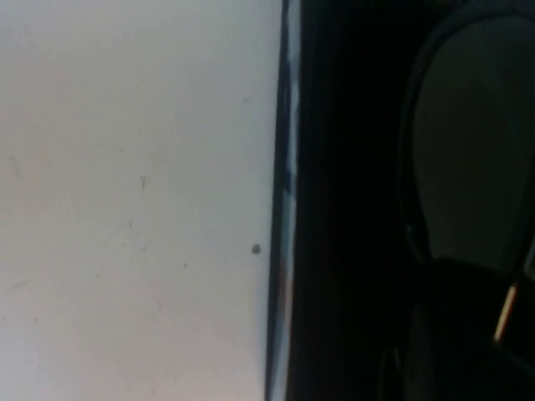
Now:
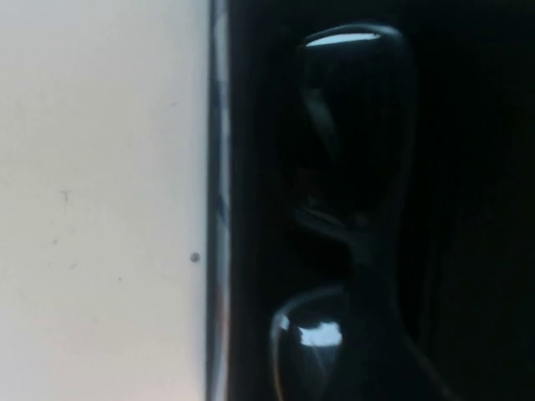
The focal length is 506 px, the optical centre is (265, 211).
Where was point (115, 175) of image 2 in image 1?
[188, 164]
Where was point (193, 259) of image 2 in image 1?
[255, 251]
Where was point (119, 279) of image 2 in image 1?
[185, 264]
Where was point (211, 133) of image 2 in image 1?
[278, 128]
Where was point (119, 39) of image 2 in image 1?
[201, 40]
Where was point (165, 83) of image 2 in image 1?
[239, 81]
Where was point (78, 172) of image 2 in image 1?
[155, 160]
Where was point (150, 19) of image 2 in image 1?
[229, 22]
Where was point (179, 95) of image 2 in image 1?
[251, 93]
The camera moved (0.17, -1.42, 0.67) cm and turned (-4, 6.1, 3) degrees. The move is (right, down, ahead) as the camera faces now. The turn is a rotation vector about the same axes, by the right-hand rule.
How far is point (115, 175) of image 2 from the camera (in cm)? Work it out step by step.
Same point in image 1: (188, 164)
Lens distortion: small
Corrected for the turn = (188, 164) rotated by (4, -6.1, -3) degrees = (127, 132)
Shift in y = 132 - 175 = -43 px
Pixels from centre = 132 - 211 = -79 px
Depth = (focal length * move down - pixels from centre * move ahead) / shift = (506 * (-1.42) - (-79) * 0.67) / (-43) = (-718.52 - (-52.93)) / (-43) = -665.59 / (-43) = 15.5 cm
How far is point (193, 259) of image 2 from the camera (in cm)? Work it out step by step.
Same point in image 1: (255, 251)
Lens distortion: small
Corrected for the turn = (255, 251) rotated by (4, -6.1, -3) degrees = (202, 218)
Shift in y = 218 - 259 = -41 px
Pixels from centre = 218 - 211 = 7 px
Depth = (focal length * move down - pixels from centre * move ahead) / shift = (506 * (-1.42) - 7 * 0.67) / (-41) = (-718.52 - 4.69) / (-41) = -723.21 / (-41) = 17.6 cm
